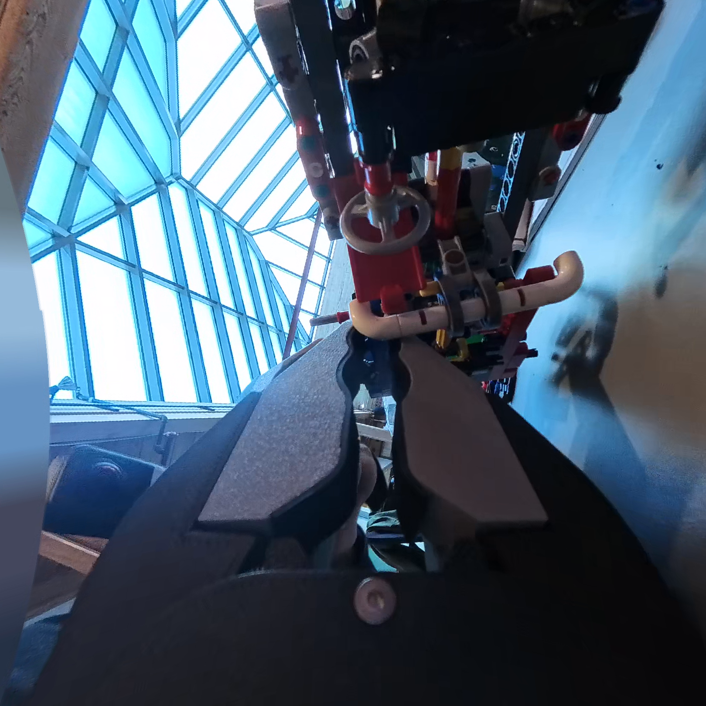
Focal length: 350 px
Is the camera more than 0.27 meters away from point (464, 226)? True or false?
false
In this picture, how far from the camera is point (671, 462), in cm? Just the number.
5.8
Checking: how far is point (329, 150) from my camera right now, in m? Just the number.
0.101
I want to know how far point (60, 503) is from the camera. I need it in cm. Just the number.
19.3
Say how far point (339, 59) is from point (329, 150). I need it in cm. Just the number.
2.1
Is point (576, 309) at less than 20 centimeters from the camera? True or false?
true
